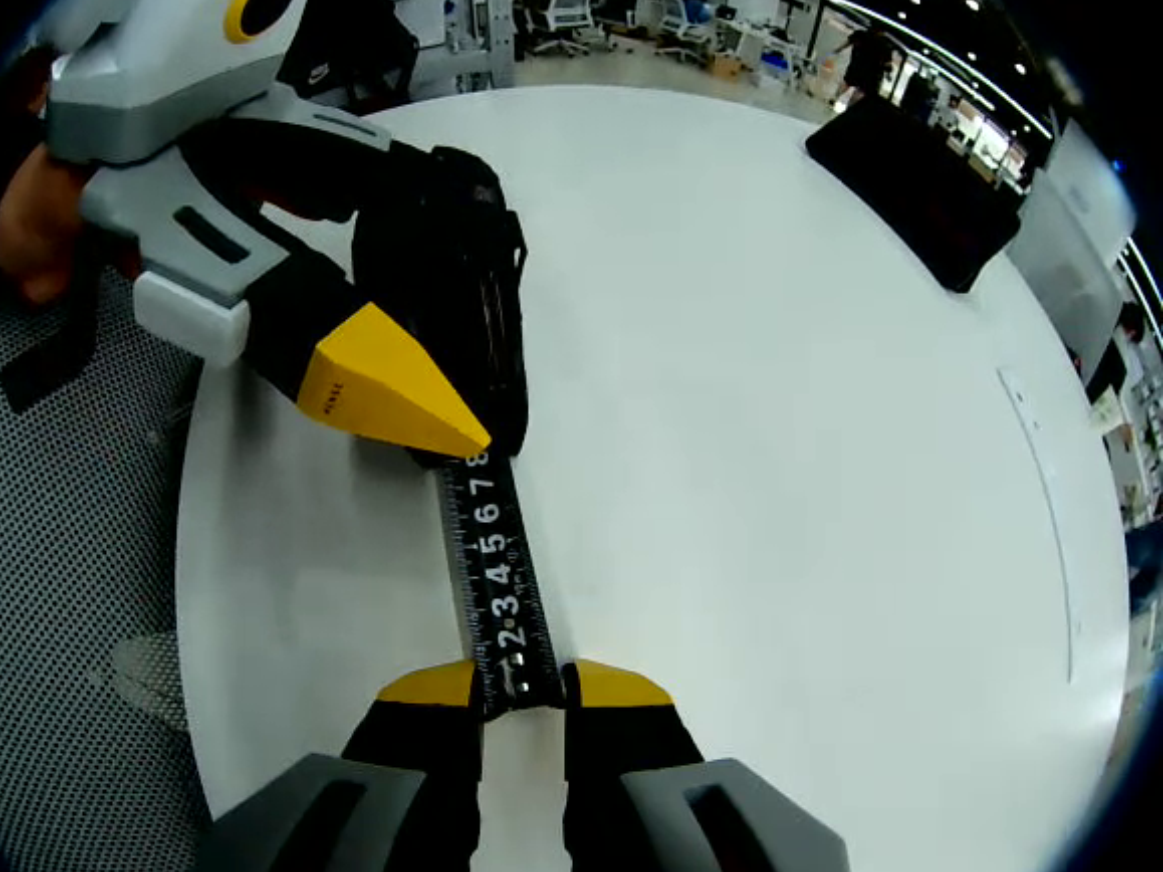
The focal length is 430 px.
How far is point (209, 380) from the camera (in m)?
0.179
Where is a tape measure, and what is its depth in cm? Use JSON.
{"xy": [491, 563], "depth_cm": 11.6}
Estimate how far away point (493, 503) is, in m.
0.123
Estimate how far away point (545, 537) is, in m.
0.145
